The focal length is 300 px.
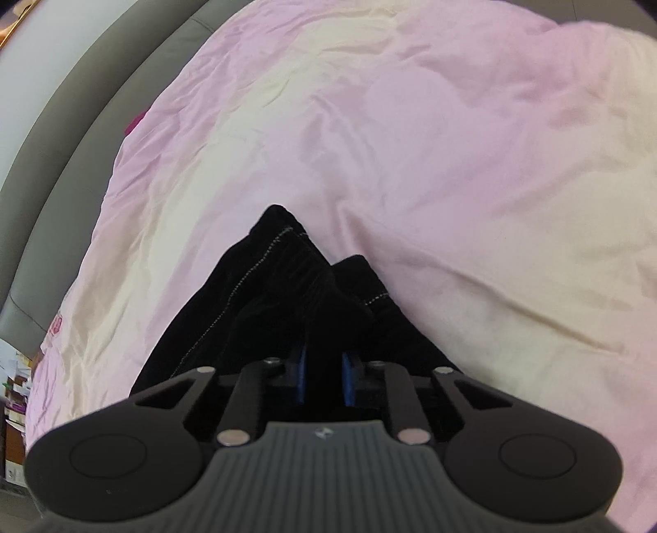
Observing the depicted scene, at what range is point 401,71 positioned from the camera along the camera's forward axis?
0.976 feet

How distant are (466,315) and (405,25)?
1.389 feet

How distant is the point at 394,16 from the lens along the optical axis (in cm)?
35.7

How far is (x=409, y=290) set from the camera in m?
0.21

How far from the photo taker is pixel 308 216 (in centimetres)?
27.5

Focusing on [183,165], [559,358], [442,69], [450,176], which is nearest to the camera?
[559,358]

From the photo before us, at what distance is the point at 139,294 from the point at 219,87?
41.7 centimetres

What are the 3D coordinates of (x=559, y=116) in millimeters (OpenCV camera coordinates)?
(198, -133, 172)

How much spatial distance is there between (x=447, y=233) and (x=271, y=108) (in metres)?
0.31

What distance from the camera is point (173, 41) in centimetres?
69.4

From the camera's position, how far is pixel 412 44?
1.000 feet

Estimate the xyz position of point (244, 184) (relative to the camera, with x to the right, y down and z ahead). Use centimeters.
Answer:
(-8.7, -10.7, 34.0)

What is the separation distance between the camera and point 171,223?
0.43 meters

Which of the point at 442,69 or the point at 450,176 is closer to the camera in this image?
the point at 450,176

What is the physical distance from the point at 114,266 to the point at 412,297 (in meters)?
0.49

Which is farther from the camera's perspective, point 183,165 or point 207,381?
point 183,165

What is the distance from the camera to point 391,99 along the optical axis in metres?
0.29

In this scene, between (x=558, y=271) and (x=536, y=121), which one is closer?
(x=558, y=271)

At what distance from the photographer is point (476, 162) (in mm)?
215

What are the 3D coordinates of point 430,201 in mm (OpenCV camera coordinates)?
(86, -58, 227)

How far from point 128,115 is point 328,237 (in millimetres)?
911

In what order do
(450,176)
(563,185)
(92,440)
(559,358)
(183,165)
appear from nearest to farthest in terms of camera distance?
(92,440) → (559,358) → (563,185) → (450,176) → (183,165)

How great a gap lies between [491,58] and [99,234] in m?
0.64
